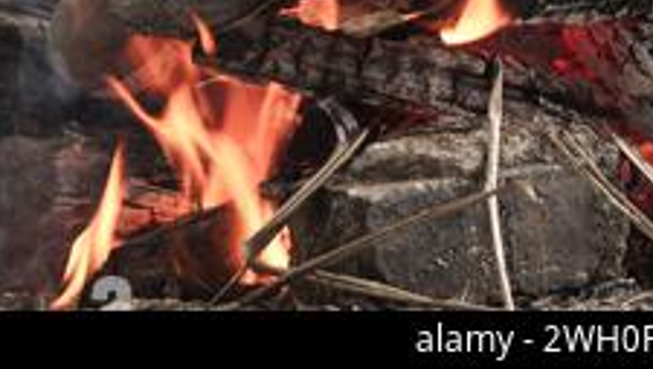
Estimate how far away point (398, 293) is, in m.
2.93
